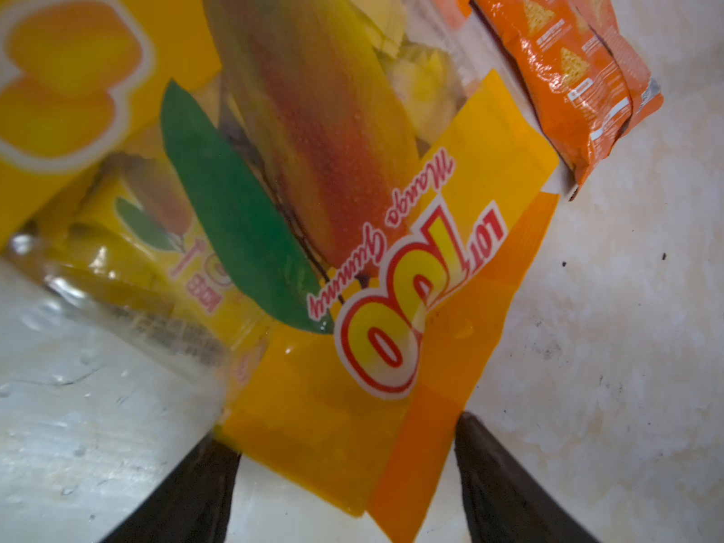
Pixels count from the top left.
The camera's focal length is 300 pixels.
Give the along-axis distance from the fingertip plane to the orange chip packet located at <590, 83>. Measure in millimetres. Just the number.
136
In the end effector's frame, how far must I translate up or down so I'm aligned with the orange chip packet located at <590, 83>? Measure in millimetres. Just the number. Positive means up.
92
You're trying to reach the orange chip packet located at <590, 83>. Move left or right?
right
